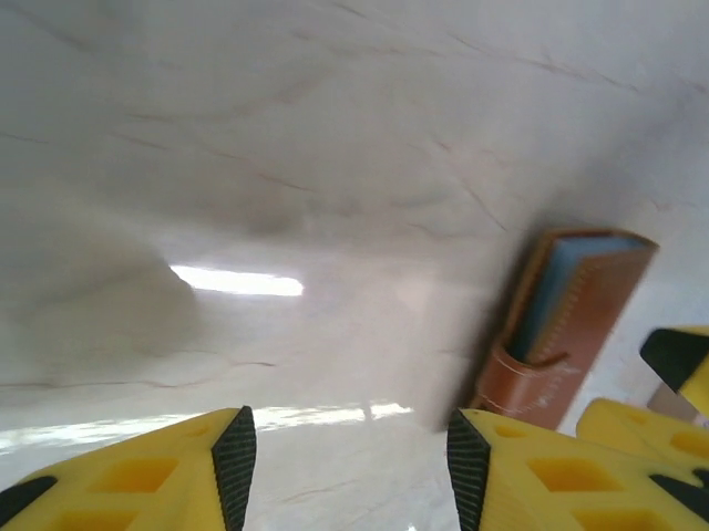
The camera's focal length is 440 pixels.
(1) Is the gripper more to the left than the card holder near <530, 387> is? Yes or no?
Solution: yes
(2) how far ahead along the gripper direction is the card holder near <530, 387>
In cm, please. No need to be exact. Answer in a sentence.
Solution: The approach depth from the fingertips to the card holder near <530, 387> is about 5 cm.
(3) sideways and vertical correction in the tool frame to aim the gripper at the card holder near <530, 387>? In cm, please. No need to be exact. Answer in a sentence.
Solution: In the gripper frame, pointing the fingers straight at the card holder near <530, 387> calls for a shift of 6 cm to the right and 3 cm down.
